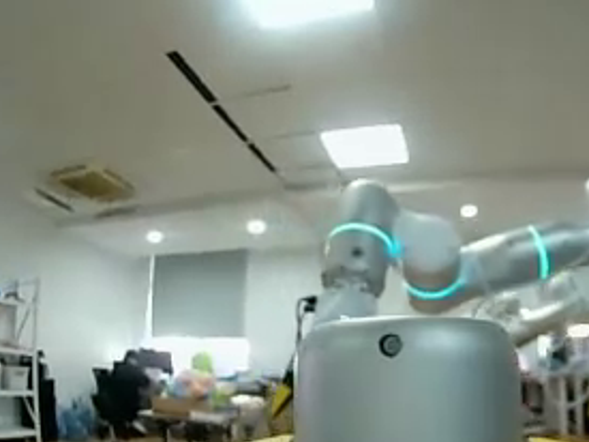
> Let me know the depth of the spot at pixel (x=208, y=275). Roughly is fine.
563 cm
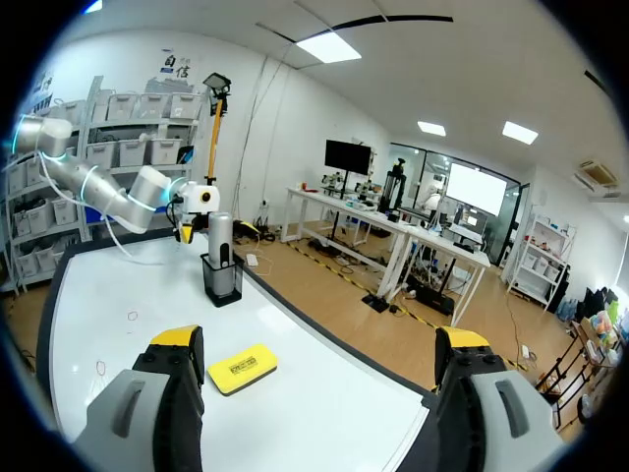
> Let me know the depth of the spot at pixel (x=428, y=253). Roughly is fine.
283 cm
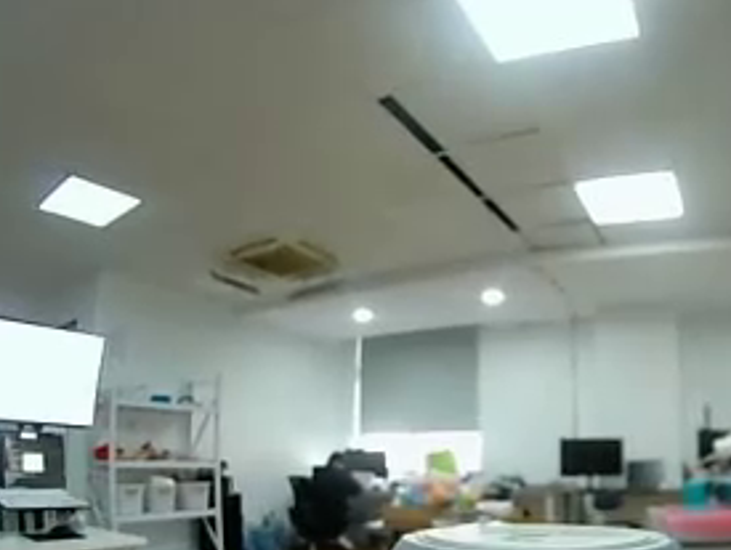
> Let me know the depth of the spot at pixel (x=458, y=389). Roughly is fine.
544 cm
